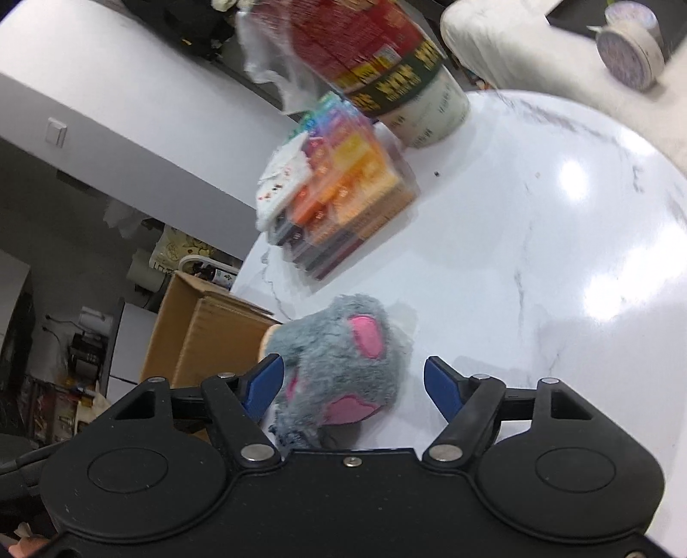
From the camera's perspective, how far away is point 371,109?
0.803 ft

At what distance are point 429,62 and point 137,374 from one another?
73.86 inches

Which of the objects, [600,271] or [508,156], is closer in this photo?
[600,271]

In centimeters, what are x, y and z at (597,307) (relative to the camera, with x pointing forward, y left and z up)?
(13.1, -12.8, -1.3)

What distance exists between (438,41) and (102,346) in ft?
8.657

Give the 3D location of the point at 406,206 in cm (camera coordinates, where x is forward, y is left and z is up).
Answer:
(26.3, -4.6, 6.5)

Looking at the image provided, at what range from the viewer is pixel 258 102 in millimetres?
1430

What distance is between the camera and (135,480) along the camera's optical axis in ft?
0.128

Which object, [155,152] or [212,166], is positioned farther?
[212,166]

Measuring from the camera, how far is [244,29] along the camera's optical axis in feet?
0.628

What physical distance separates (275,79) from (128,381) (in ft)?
5.790

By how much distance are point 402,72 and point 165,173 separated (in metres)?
0.888

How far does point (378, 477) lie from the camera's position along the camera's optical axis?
0.051 meters

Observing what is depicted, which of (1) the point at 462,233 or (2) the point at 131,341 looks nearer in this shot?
(1) the point at 462,233

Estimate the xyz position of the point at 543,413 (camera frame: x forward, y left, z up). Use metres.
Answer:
(0.066, -0.048, -0.033)

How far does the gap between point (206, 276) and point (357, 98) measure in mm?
1090

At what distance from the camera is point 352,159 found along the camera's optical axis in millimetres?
243

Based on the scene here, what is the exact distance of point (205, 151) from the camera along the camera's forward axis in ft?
3.110

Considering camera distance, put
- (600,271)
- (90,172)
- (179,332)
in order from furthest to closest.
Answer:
1. (90,172)
2. (179,332)
3. (600,271)

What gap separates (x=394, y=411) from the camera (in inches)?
7.76

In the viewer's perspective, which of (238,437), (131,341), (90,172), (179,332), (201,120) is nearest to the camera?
(238,437)

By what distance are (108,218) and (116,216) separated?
0.146 ft

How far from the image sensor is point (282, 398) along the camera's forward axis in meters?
0.200
